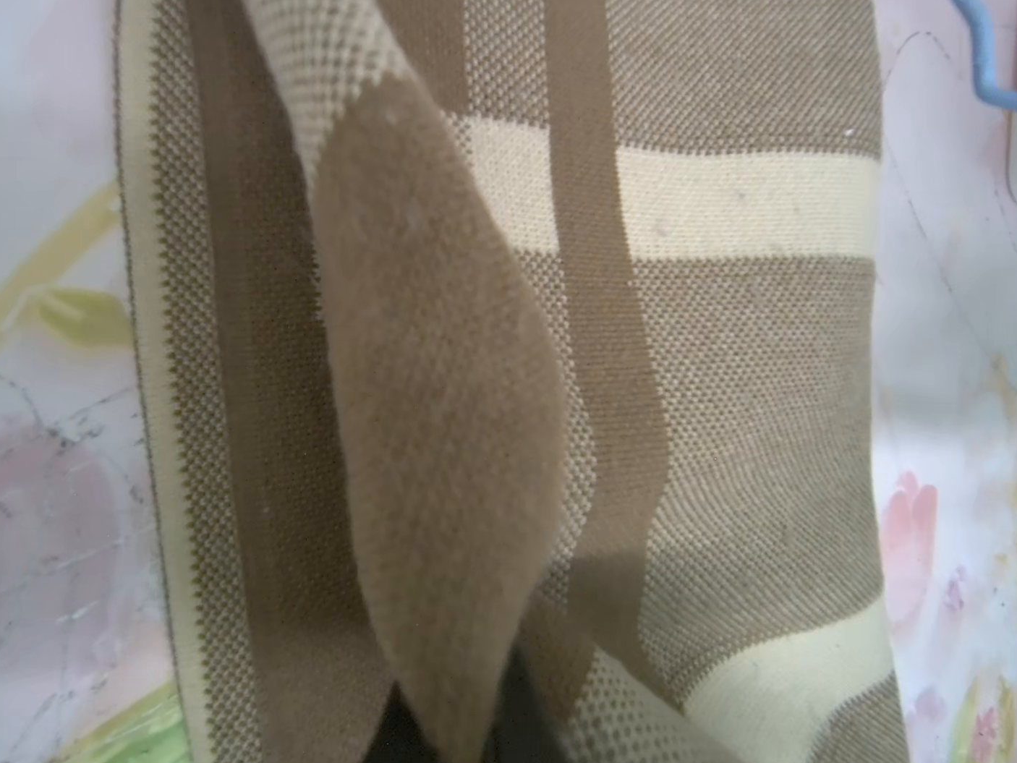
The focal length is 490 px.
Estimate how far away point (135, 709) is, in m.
0.112
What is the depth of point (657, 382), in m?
0.121
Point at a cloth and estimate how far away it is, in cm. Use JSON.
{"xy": [497, 169], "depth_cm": 11.2}
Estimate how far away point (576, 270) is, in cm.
11.7
